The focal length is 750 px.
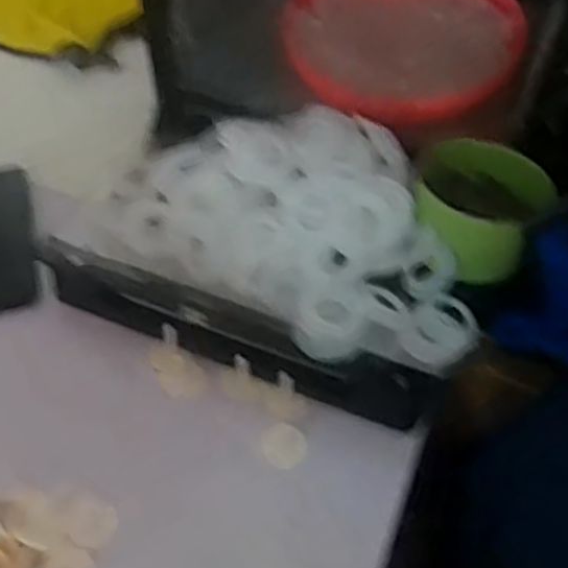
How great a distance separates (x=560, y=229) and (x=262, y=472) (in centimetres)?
28.2

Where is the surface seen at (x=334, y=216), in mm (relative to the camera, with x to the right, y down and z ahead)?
(37, -51, 561)

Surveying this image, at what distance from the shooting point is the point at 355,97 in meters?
0.70

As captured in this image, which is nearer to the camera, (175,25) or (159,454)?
(159,454)

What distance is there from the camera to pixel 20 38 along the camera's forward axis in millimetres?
845

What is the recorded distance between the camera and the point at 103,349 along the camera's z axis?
614 millimetres

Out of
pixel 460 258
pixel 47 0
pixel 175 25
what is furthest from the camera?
pixel 47 0

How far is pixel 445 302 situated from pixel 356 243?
0.09 metres

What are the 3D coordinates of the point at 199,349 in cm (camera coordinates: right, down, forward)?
(-6.7, 5.1, 59.4)

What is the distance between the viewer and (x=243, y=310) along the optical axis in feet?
1.90

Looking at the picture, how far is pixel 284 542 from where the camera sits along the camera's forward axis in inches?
21.26

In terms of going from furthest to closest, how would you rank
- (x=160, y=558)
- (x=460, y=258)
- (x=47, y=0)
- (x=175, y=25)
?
(x=47, y=0) > (x=175, y=25) > (x=460, y=258) > (x=160, y=558)

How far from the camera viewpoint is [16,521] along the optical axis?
1.736 ft

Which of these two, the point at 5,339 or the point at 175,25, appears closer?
the point at 5,339

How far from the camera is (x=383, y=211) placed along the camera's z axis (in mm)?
583

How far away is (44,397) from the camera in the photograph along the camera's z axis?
58.7 cm

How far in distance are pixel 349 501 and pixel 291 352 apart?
0.375 ft

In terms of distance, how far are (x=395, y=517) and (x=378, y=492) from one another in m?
0.02

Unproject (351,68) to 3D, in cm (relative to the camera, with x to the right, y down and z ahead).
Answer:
(6.3, -20.4, 70.5)

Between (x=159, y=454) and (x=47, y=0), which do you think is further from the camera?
(x=47, y=0)

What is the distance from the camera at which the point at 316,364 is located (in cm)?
57.0

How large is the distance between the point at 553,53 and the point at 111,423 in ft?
1.44

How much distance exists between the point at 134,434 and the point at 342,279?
0.656 ft
